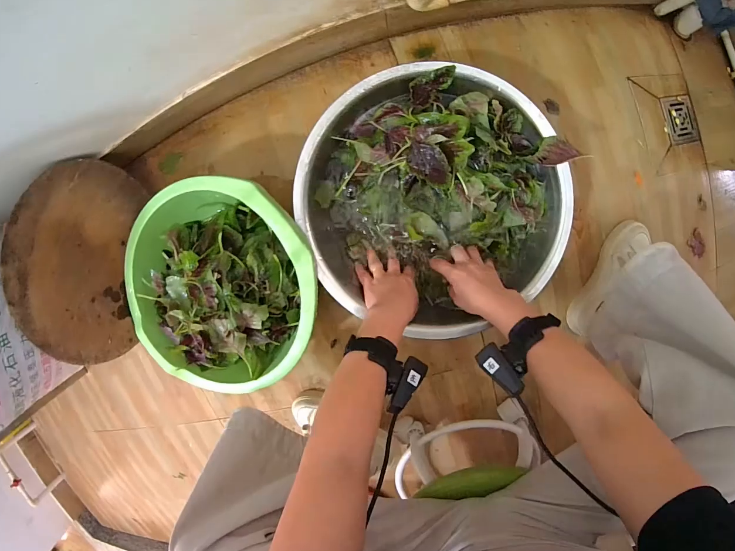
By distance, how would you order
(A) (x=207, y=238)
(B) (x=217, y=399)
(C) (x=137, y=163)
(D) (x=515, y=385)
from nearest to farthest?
(D) (x=515, y=385), (A) (x=207, y=238), (C) (x=137, y=163), (B) (x=217, y=399)

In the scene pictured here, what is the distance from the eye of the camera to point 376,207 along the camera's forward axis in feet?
1.73

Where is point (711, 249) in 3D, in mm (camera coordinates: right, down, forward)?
(708, -57, 491)

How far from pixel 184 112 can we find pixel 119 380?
0.68m

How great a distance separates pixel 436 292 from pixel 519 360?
19.4 centimetres

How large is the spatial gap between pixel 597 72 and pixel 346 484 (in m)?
0.71

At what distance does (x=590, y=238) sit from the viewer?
0.55 metres

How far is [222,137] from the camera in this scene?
56.9 centimetres

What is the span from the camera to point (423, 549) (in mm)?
338

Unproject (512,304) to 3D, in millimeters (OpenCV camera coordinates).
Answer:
(181, 36, 428)

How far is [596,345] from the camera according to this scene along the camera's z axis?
48.3 centimetres

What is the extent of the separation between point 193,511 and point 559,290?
65.4cm

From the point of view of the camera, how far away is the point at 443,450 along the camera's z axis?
68.1 cm

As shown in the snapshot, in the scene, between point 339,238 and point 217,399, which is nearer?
point 339,238

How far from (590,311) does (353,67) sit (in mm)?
558

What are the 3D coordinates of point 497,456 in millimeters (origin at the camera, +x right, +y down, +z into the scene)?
(274, 388, 667)

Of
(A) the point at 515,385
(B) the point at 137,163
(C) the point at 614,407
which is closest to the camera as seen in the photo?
(C) the point at 614,407

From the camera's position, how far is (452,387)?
65.0 centimetres

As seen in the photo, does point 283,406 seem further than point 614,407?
Yes

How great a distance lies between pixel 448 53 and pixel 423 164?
0.22 meters

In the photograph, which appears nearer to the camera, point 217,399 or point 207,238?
point 207,238

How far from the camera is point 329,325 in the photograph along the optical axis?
25.39 inches

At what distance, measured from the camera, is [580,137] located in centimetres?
50.1
